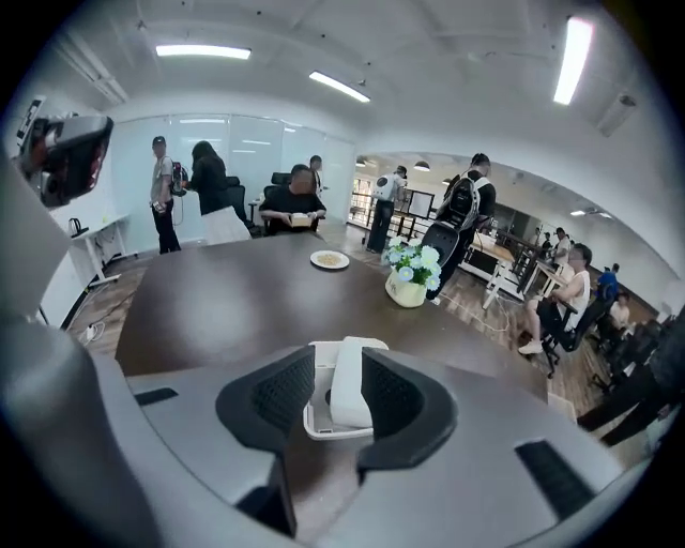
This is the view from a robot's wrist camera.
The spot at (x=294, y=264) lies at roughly 58 cm from the camera.
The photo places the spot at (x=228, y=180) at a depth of 207 cm.
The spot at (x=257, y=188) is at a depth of 290 cm.
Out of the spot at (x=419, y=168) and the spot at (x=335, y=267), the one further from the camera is the spot at (x=419, y=168).
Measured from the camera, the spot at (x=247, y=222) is 226 cm away.
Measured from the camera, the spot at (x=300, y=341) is 30 cm away.
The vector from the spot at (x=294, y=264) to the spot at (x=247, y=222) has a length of 222 cm.
